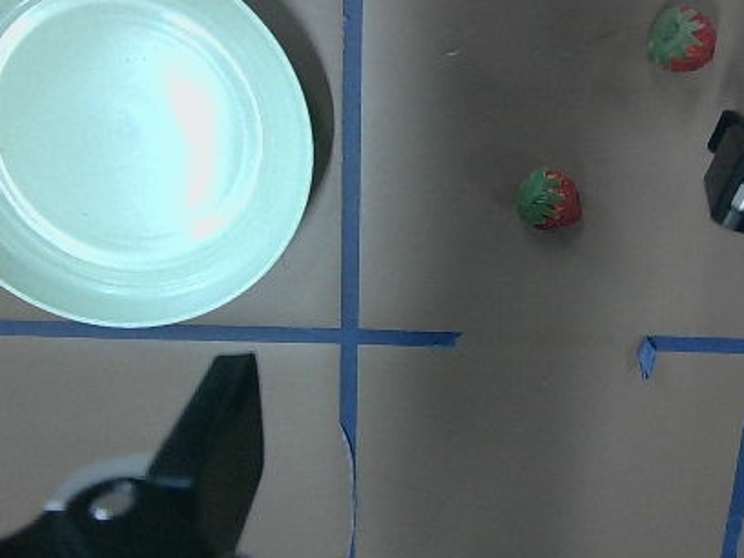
Q: Can you tell me how I should move the hand, sideways, vertically and forward or back, to get to the pale mint-green plate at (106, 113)? Reply in plain English.
A: 0.194 m left, 0.008 m up and 0.278 m forward in the hand's frame.
